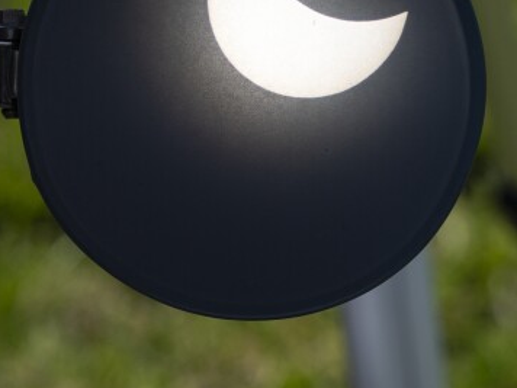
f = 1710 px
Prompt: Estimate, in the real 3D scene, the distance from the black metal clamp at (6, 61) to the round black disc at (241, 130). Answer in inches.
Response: 2.6 in

